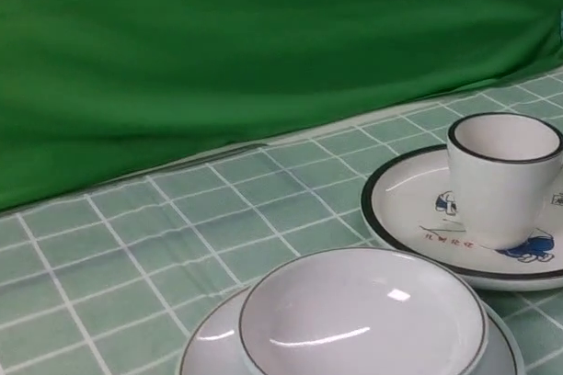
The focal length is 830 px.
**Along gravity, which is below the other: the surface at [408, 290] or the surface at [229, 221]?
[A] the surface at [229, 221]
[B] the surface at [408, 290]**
A

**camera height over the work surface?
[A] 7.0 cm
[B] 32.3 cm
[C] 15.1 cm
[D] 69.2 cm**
B

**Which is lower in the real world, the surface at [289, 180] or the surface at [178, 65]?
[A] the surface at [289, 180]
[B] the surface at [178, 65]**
A

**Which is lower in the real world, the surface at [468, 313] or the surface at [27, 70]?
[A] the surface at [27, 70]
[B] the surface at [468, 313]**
B

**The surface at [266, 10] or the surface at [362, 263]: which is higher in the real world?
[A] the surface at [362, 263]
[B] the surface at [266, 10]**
B

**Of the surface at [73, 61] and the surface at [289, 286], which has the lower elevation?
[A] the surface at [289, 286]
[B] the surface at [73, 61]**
A

